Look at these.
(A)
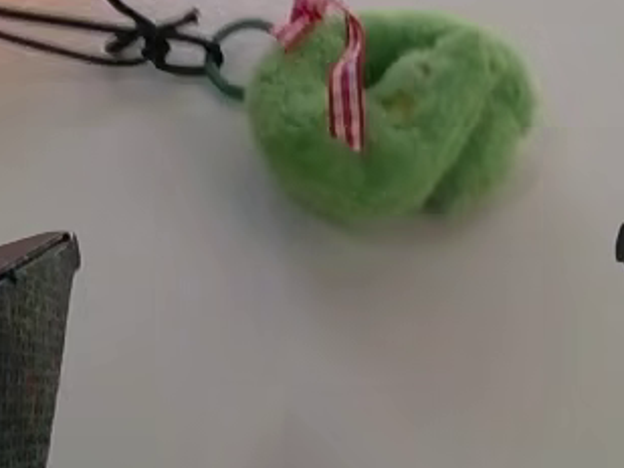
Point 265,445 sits 14.7 cm from the camera.
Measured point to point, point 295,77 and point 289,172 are 2.2 cm apart.
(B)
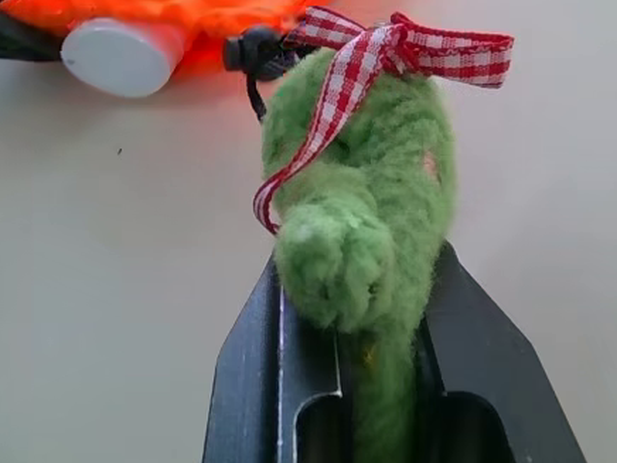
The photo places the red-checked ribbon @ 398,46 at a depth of 8.4 cm.
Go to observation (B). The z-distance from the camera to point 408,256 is 6.9 cm.
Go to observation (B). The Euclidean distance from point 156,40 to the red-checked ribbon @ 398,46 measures 14.1 cm.
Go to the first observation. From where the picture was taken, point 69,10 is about 22.3 cm away.
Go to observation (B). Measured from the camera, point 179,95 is 21.7 cm away.
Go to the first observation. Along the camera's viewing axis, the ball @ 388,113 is 17.9 cm out.
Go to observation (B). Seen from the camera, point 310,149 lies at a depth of 8.2 cm.
